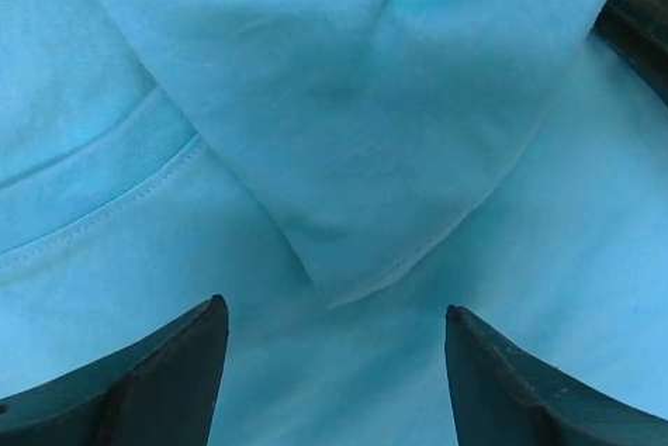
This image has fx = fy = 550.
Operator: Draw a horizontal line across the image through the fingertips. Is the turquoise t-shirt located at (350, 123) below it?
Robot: no
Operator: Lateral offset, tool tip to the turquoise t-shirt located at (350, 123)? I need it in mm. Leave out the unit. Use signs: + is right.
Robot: 4
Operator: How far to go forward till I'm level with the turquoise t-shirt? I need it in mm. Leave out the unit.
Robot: 50
